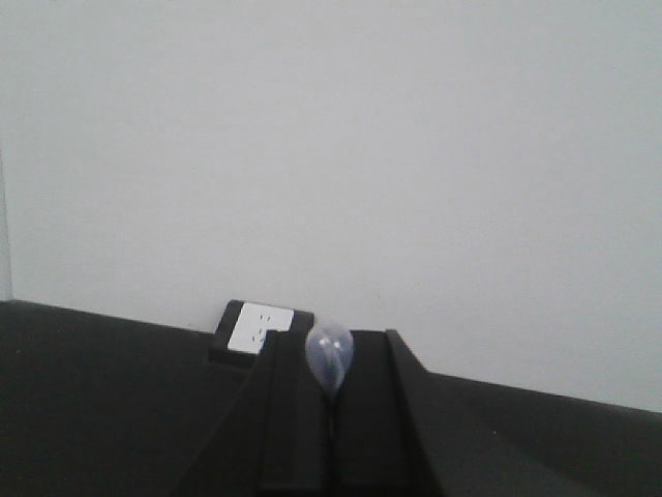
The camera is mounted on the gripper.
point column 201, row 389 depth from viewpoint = 0.716 meters
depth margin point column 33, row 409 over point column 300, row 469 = 0.561 meters
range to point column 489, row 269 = 0.777 meters
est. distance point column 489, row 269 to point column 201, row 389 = 0.458 meters
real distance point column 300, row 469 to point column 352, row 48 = 0.726 meters
